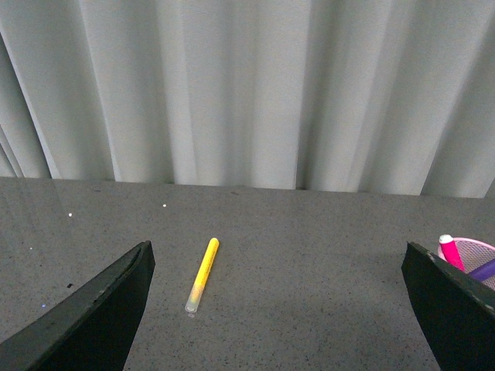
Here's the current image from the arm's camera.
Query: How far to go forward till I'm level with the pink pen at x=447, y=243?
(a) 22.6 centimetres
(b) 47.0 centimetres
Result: (a) 22.6 centimetres
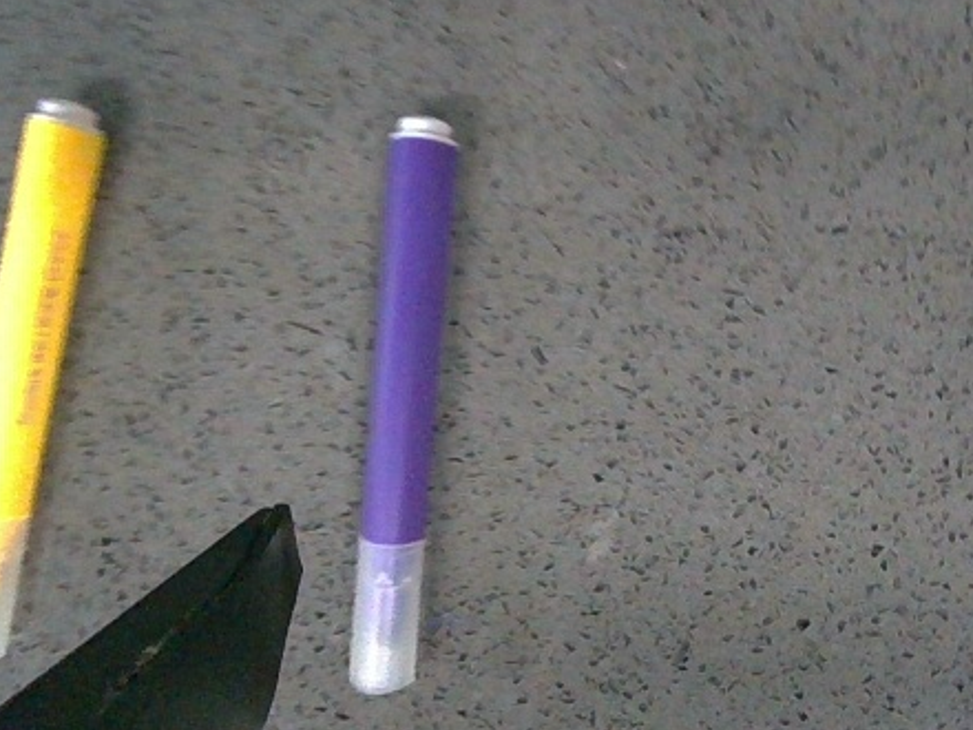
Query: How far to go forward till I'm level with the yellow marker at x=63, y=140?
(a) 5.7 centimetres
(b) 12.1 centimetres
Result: (b) 12.1 centimetres
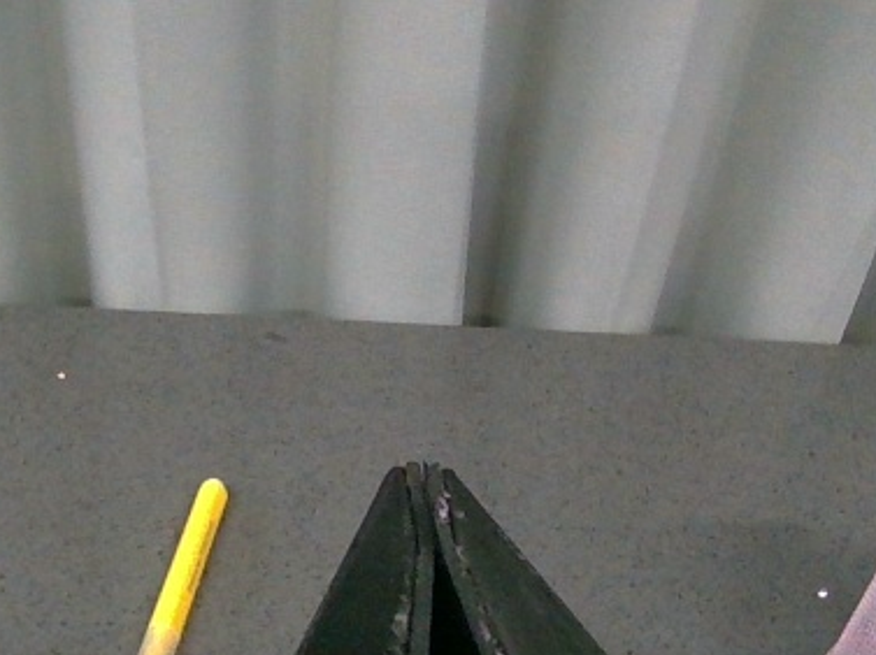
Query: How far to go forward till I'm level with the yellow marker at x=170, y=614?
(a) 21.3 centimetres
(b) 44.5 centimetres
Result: (a) 21.3 centimetres
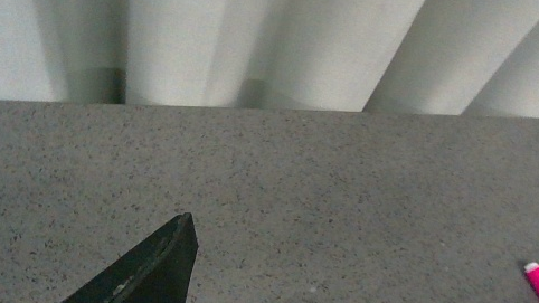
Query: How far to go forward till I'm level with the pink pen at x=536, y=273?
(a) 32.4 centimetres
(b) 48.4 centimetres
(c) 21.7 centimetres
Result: (c) 21.7 centimetres
